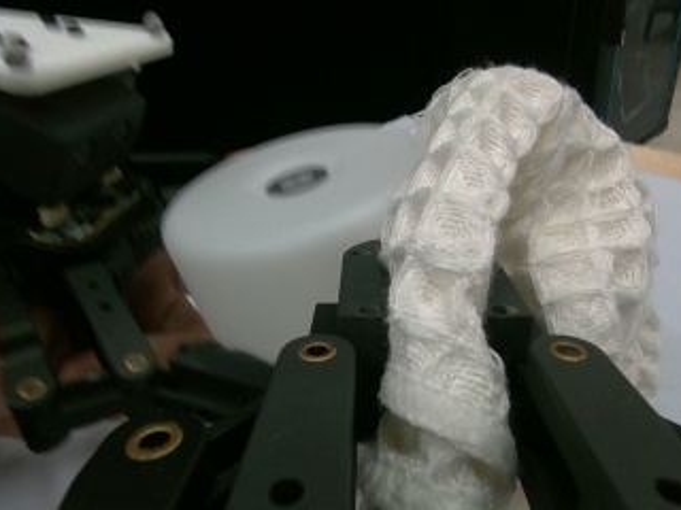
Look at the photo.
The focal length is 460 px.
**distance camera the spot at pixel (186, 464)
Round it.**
Approximately 5cm.

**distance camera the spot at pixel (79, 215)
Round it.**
Approximately 15cm.

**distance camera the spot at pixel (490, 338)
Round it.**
Approximately 8cm.

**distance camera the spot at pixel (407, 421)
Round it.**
Approximately 7cm.

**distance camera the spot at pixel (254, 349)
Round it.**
Approximately 13cm.

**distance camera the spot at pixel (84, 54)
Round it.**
Approximately 13cm.

